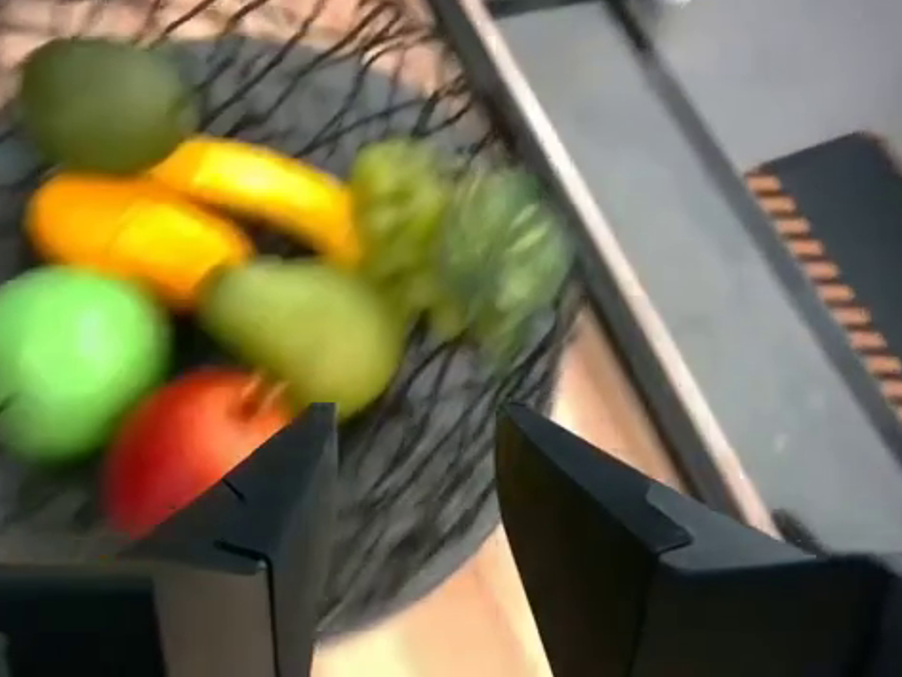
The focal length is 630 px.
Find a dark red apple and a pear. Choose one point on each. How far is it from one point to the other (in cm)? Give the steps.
Dark red apple: at (210, 416), depth ≈ 23.7 cm
Pear: at (300, 317), depth ≈ 25.1 cm
Offset in the image plane ≈ 5.0 cm
Depth offset = 25.1 - 23.7 = 1.4 cm
Straight-line distance = √(offset in the image plane² + depth offset²) = √(5.0² + 1.4²) = 5.2 cm
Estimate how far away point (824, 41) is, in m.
1.728
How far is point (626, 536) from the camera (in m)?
0.062
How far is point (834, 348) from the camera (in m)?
1.375
